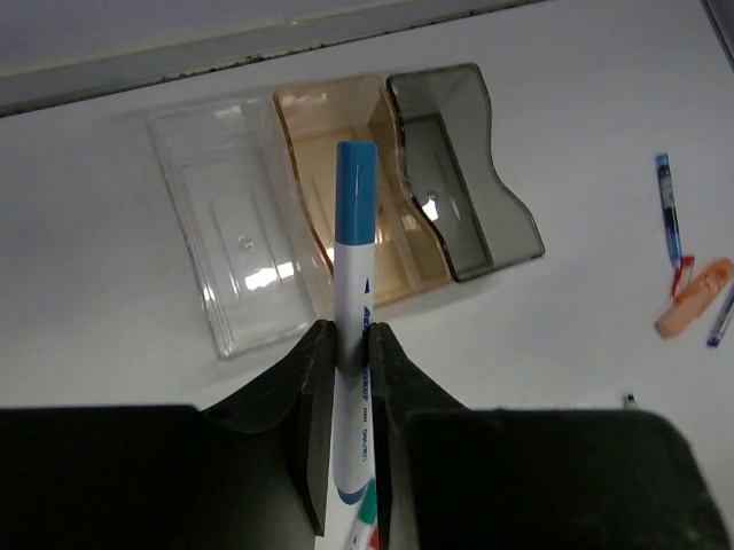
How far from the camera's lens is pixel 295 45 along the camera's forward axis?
382 millimetres

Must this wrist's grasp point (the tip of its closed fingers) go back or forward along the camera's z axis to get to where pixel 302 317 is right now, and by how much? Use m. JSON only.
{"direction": "forward", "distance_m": 0.189}

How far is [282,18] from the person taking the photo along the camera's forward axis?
15.16 inches

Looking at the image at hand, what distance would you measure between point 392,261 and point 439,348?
8.1 cm

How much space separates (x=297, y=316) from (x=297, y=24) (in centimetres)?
25.7

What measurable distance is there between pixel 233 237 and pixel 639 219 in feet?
1.275

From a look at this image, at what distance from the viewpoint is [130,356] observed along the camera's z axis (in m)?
0.303

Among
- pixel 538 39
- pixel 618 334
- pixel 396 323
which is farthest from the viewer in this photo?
pixel 538 39

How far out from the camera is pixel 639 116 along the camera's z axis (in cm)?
46.7

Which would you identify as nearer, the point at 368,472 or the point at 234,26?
the point at 368,472

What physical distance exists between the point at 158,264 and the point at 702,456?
0.510 metres

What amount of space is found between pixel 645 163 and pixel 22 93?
55.1 centimetres

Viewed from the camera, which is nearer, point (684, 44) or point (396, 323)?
point (396, 323)

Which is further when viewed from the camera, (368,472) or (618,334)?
(618,334)

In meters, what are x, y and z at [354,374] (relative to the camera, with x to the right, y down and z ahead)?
(-0.005, 0.029, 0.140)

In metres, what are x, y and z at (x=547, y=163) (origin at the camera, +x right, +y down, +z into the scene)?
(0.168, -0.112, 0.425)

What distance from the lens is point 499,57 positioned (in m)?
0.429

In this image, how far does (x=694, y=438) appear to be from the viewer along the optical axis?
1.389 feet

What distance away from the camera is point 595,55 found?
0.463m

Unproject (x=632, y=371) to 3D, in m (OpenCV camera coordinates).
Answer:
(0.244, 0.084, 0.415)

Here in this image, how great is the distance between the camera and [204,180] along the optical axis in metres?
0.334

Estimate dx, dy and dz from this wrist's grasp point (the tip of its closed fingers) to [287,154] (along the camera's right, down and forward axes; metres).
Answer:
(-0.049, -0.100, 0.146)

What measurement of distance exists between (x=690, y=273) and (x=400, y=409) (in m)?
0.493

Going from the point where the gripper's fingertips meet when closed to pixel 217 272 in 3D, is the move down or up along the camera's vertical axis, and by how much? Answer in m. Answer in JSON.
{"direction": "up", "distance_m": 0.023}

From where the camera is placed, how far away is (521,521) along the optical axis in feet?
0.096

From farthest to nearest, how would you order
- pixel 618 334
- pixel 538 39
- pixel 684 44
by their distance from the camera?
pixel 684 44 > pixel 538 39 > pixel 618 334

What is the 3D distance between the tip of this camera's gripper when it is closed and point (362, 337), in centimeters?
1.1
